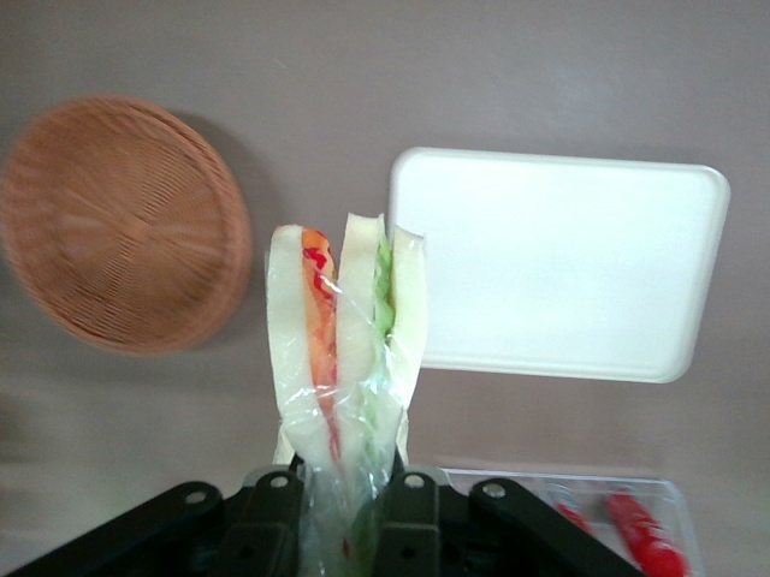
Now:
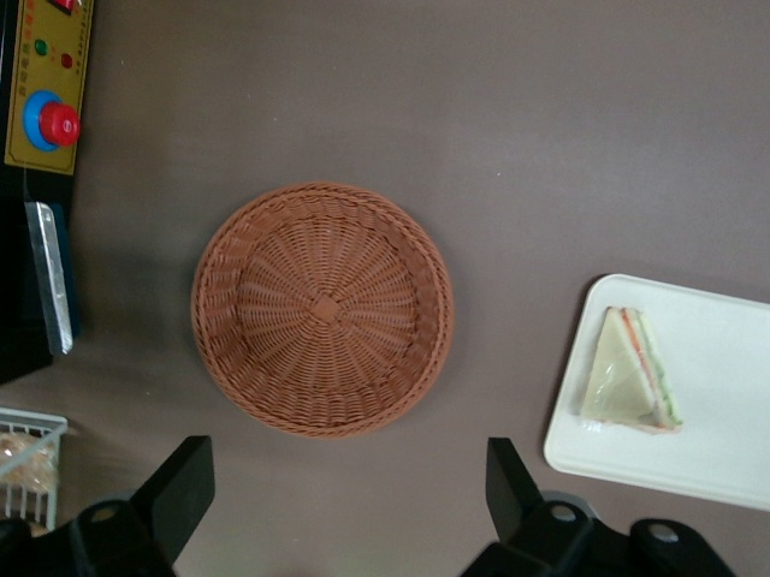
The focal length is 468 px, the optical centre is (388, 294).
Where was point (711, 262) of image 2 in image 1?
[524, 123]
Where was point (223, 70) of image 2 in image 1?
out of view
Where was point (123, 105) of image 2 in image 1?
out of view
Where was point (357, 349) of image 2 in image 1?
[180, 266]
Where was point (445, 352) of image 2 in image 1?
[246, 254]
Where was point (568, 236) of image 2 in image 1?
[365, 118]
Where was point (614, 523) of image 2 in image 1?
[476, 412]
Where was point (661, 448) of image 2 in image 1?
[509, 331]
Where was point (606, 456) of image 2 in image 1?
[454, 345]
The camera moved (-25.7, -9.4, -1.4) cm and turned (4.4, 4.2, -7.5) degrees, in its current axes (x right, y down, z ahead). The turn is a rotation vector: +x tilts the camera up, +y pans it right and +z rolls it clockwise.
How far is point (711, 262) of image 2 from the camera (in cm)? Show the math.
In image 1: (524, 123)
Lens distortion: small
Corrected for the turn = (524, 123) rotated by (-4.4, -4.2, 7.5) degrees = (503, 182)
Disparity in x = 503 - 711 = -208 px
Pixels from centre = 503 - 388 = 115 px
Depth = (focal length * move right - pixels from centre * move ahead) / disparity = (468 * (-25.7) - 115 * (-1.4)) / (-208) = (-12027.6 - (-161)) / (-208) = -11866.6 / (-208) = 57.1 cm
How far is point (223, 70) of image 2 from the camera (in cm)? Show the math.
In image 1: out of view, so can't triangulate
Estimated depth ~ 52.6 cm
